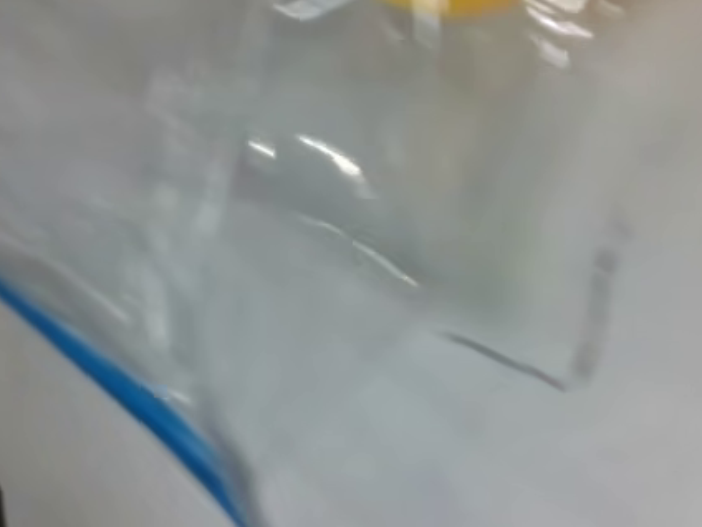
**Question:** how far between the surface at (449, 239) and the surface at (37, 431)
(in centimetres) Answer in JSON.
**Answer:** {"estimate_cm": 18.9}

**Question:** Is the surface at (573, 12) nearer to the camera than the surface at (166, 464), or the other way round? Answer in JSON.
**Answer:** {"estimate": "surface at (573, 12)"}

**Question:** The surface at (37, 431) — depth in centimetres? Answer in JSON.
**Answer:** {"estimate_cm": 34.2}

